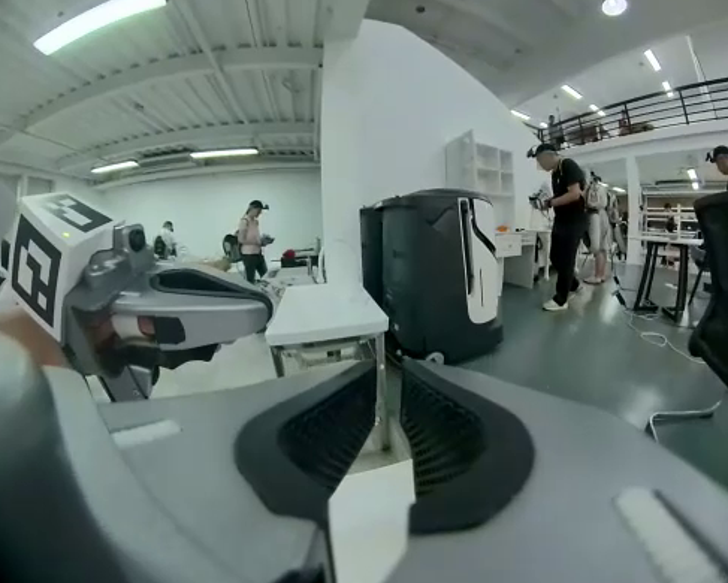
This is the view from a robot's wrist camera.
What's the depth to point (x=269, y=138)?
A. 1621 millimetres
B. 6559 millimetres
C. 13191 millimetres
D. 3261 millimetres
D
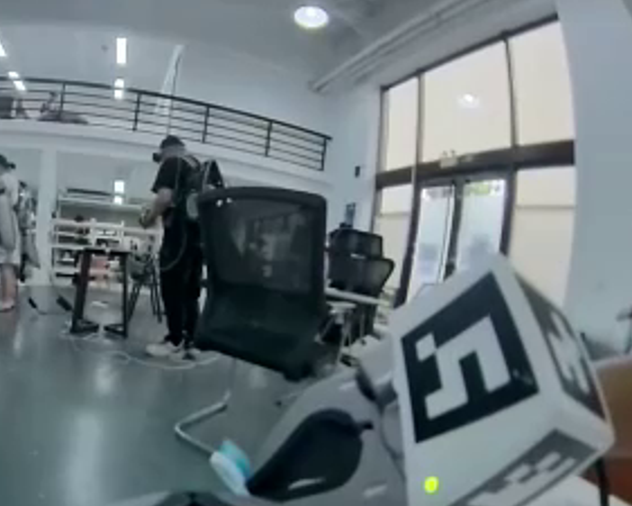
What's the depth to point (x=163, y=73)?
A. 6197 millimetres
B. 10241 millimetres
A
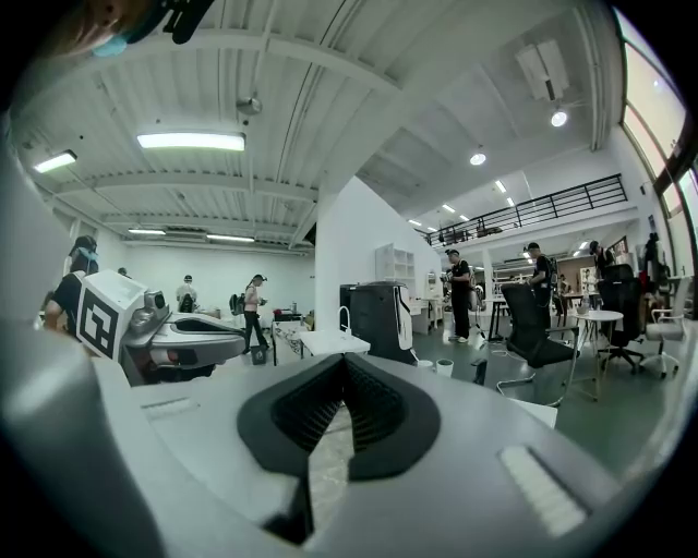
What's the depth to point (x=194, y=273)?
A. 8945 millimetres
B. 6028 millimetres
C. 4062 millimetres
C
